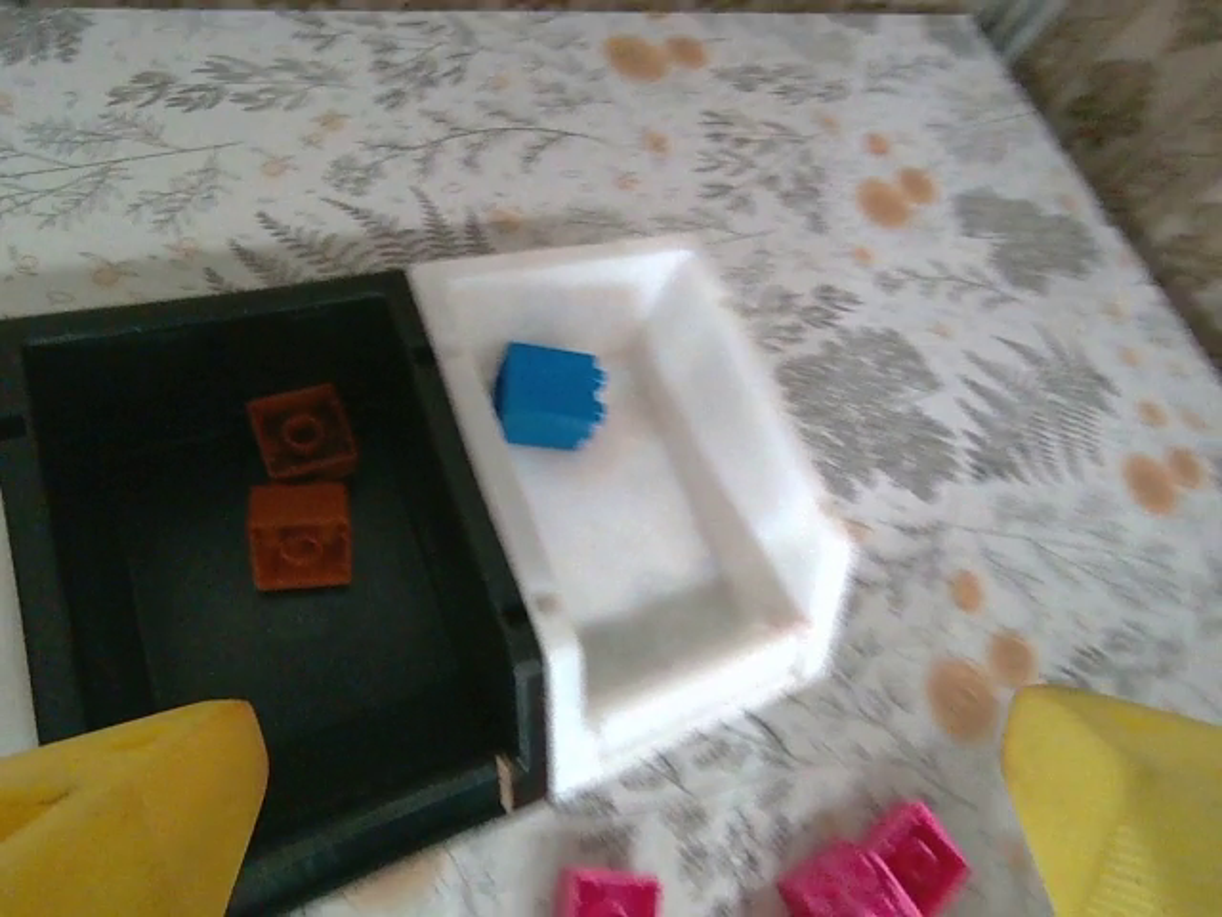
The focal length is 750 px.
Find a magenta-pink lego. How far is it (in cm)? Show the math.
Position in the image: (592, 889)
Endpoints: (560, 892), (659, 892)
Size in pixels = 659 - 560 = 99 px
Physical size ~ 3.4 cm
Distance = focal length * physical size / size in pixels = 750 * 3.4 / 99 = 25.8 cm
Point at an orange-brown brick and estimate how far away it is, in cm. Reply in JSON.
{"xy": [298, 526], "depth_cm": 24.9}
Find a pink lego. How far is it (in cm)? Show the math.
Position in the image: (842, 879)
Endpoints: (781, 878), (894, 878)
Size in pixels = 894 - 781 = 113 px
Physical size ~ 4.2 cm
Distance = focal length * physical size / size in pixels = 750 * 4.2 / 113 = 27.9 cm
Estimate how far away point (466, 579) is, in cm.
23.7
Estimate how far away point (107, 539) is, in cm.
23.9
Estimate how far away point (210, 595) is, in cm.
26.1
